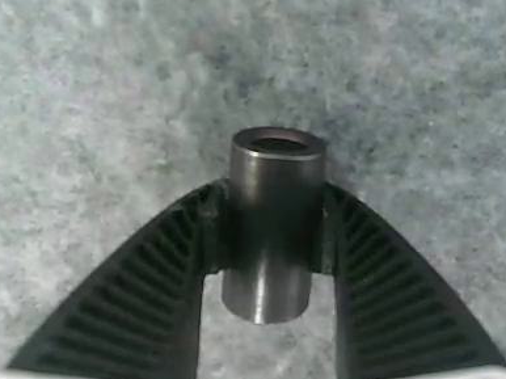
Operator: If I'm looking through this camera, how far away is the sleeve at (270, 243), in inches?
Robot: 4.4 in
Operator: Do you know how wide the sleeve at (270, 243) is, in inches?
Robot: 0.8 in
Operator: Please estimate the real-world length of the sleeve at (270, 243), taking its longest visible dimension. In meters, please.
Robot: 0.038 m
